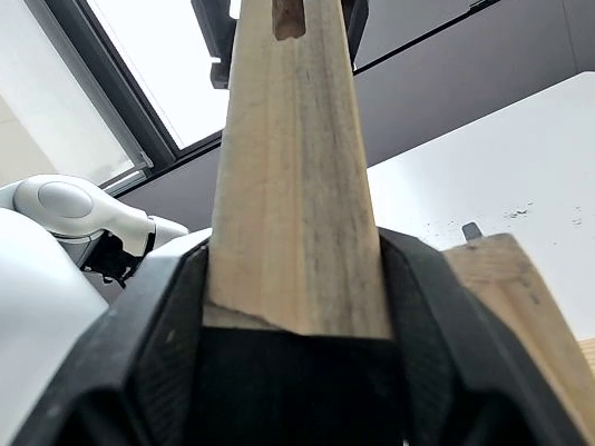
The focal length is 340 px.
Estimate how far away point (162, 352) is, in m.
0.06
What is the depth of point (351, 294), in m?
0.08
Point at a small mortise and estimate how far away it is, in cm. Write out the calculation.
Location: (288, 11)
Endpoints: (272, 14), (304, 14)
Apparent span = 304 - 272 = 32 px
Physical span: about 1.2 cm
Depth = focal length * physical span / apparent span = 340 * 1.2 / 32 = 12.8 cm
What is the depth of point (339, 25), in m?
0.12
